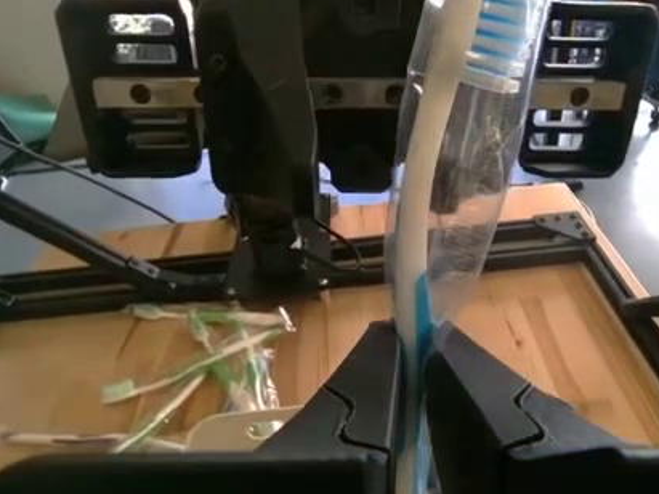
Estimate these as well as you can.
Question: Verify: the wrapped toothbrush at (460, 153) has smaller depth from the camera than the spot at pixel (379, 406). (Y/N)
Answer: N.

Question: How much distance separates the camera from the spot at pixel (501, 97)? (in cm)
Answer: Looks like 8.5 centimeters.

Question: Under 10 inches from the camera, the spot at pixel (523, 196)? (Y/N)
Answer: N.

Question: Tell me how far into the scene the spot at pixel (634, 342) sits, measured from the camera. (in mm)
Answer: Approximately 486 millimeters.

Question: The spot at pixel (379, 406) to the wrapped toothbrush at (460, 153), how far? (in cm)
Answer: 4.5 centimeters or so.

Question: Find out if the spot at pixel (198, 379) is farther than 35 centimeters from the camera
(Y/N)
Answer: Y.

